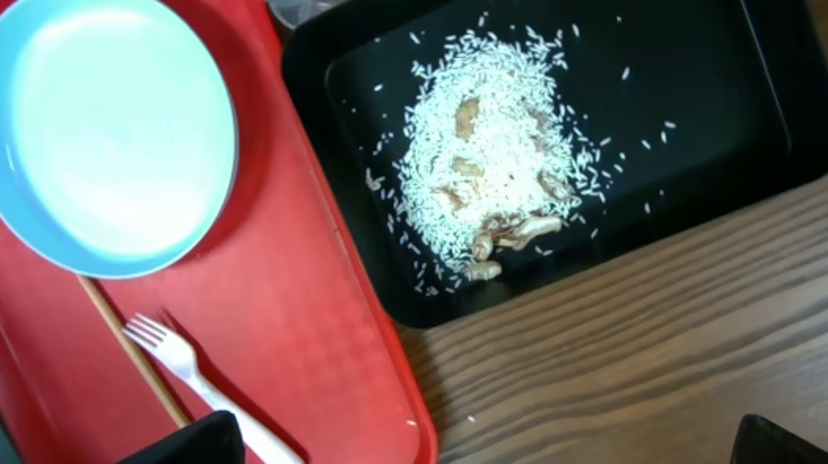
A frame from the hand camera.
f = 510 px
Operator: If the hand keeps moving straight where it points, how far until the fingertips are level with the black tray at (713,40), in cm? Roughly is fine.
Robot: 25 centimetres
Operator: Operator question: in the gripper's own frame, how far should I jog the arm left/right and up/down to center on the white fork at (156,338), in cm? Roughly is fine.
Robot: Left: 23 centimetres and down: 13 centimetres
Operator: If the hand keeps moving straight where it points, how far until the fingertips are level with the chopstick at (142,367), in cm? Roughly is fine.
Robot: 22 centimetres
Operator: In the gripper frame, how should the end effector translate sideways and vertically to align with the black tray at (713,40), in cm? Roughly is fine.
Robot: Right: 13 centimetres and up: 6 centimetres
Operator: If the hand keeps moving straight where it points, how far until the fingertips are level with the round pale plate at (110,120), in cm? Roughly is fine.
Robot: 27 centimetres
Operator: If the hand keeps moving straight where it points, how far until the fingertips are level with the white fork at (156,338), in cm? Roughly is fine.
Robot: 22 centimetres
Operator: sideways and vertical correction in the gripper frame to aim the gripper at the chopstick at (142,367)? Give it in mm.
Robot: Left: 246 millimetres and down: 154 millimetres
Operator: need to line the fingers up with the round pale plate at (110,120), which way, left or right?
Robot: Left
